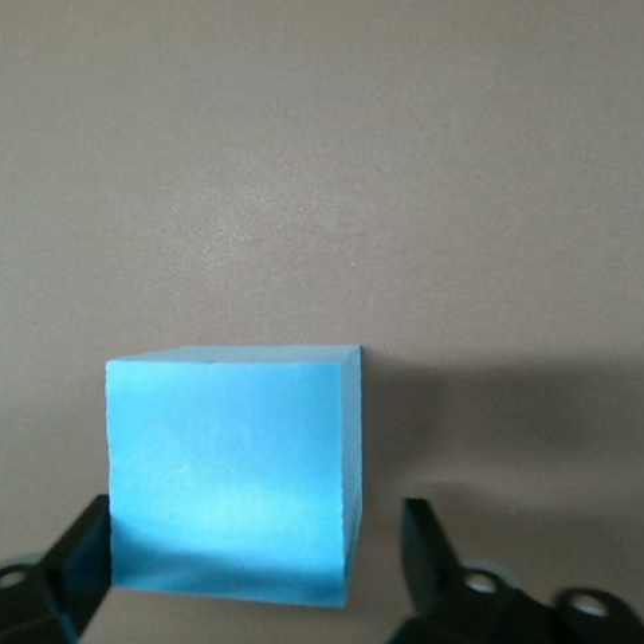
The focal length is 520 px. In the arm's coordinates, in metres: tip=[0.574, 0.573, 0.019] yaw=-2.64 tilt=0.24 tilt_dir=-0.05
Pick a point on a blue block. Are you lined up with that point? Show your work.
Blue block: at (231, 464)
Spot straight below the gripper: (267, 513)
Offset right in the picture ≈ 0.002 m
Offset up in the picture ≈ 0.026 m
Picture right, in the arm's axes = (cos(yaw), sin(yaw)) = (cos(-2.64), sin(-2.64)) = (-0.877, -0.481)
Picture up, in the arm's axes = (-sin(yaw), cos(yaw)) = (0.481, -0.877)
Move = offset right * picture right + offset up * picture up = 0.002 * (-0.877, -0.481) + 0.026 * (0.481, -0.877) = (0.011, -0.024) m
New position = tip + move = (0.574, 0.573) + (0.011, -0.024) = (0.585, 0.549) m
Length of the move = sqrt(0.011^2 + (-0.024)^2) = 0.026 m
Lined up (within 0.02 m)? 0.026 >= 0.02, so no
